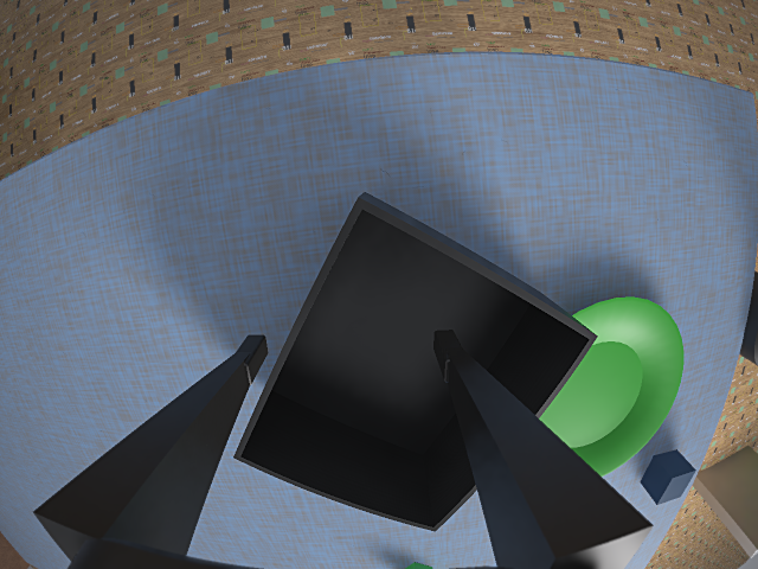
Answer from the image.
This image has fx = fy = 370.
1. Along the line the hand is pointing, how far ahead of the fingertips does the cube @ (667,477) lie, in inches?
Around 1.9 in forward.
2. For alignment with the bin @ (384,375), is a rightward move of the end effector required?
yep
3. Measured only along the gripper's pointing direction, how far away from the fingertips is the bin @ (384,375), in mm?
About 82 mm.
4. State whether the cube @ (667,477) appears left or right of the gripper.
Hmm, right.
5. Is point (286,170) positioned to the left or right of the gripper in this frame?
Confirmed: left.
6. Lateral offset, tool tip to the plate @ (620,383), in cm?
It comes to 20.0 cm to the right.
